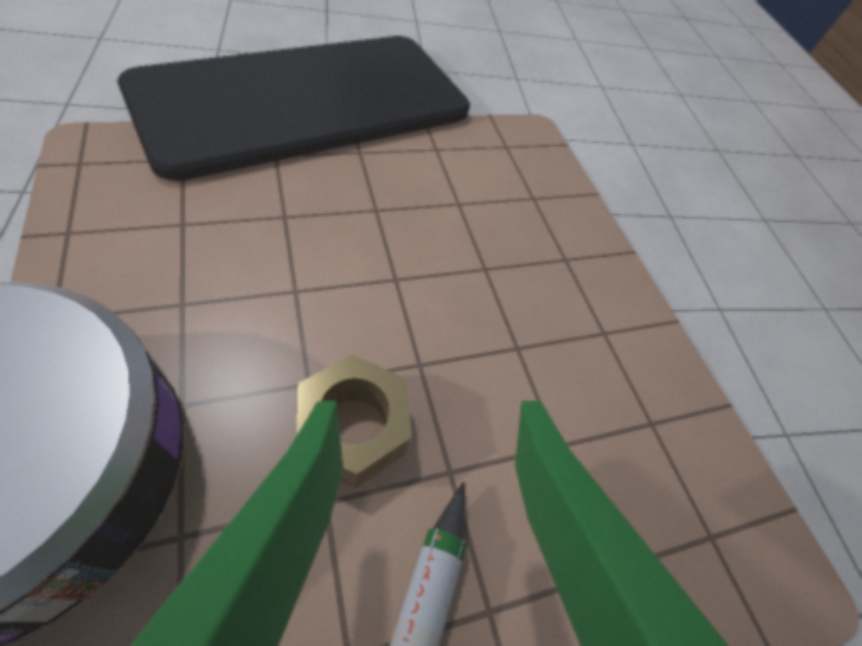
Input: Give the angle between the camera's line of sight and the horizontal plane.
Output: 56 deg
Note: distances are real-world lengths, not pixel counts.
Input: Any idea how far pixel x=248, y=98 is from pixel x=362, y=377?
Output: 6.3 inches
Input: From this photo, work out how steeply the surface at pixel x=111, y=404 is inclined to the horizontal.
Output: 0 deg
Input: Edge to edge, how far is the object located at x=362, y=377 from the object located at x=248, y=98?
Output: 4.4 inches
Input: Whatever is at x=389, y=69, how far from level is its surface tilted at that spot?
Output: 0 deg
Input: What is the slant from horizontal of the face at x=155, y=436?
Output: 89 deg
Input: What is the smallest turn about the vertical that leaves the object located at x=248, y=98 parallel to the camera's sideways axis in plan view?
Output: 30 deg
